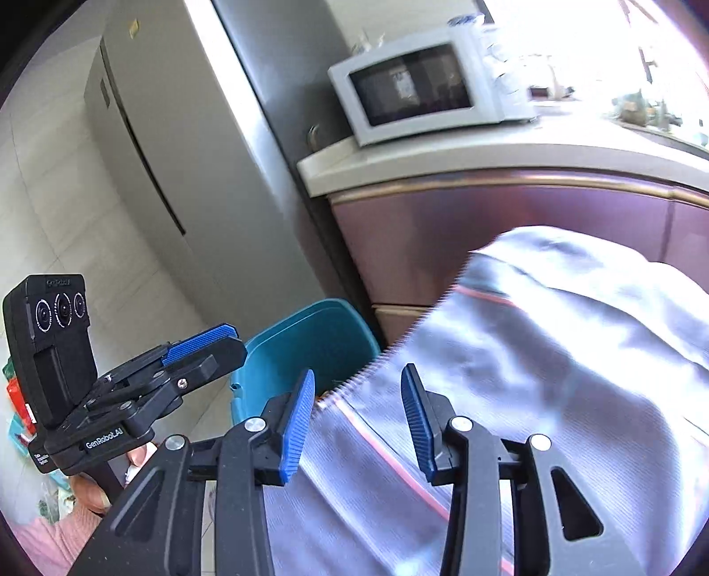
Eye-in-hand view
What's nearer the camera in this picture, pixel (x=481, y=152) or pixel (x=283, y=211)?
Pixel (x=481, y=152)

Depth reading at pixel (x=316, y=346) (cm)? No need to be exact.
45 cm

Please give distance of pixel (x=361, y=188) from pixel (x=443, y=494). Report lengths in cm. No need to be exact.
53 cm

